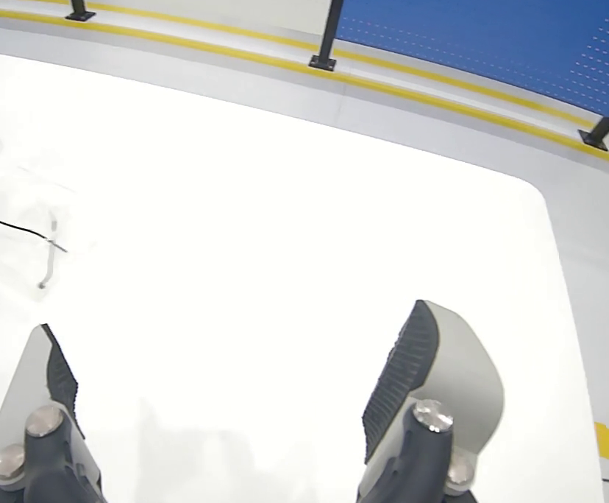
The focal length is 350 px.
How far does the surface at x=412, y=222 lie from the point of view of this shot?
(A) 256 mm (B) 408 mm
(B) 408 mm
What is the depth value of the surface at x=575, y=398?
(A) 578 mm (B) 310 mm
(B) 310 mm
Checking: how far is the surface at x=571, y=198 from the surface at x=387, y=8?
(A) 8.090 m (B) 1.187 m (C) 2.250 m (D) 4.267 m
(B) 1.187 m
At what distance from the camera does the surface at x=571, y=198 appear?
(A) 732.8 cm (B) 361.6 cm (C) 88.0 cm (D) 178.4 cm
(D) 178.4 cm
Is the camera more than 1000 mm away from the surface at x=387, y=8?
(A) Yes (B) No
(A) Yes
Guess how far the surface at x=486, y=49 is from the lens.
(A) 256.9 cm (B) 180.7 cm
(B) 180.7 cm
